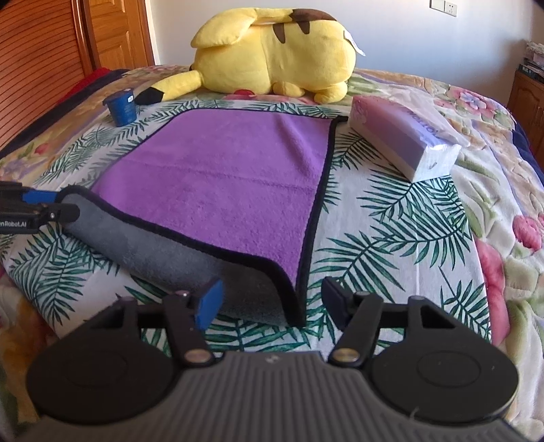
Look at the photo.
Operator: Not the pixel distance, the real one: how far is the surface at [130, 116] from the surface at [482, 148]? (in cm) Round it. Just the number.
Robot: 73
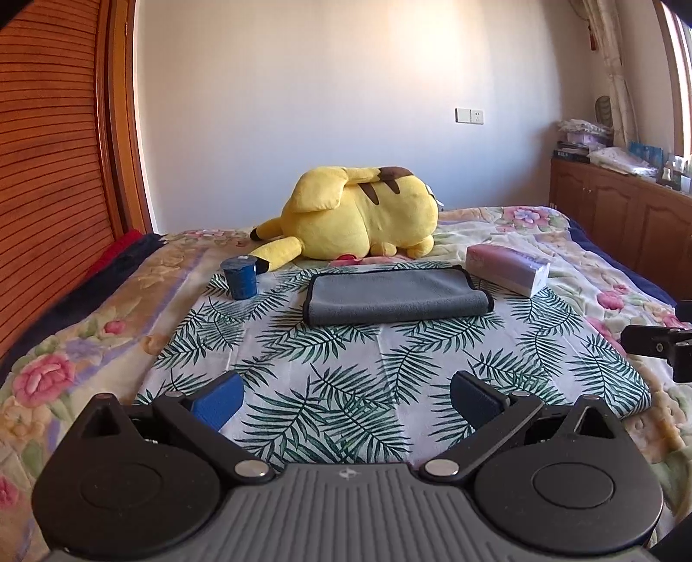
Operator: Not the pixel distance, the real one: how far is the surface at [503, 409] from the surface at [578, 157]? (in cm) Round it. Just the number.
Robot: 194
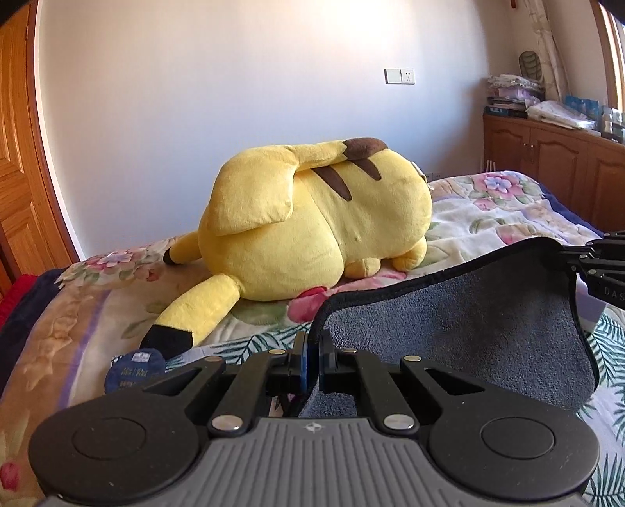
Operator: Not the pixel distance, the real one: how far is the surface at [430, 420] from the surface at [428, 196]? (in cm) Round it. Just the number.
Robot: 44
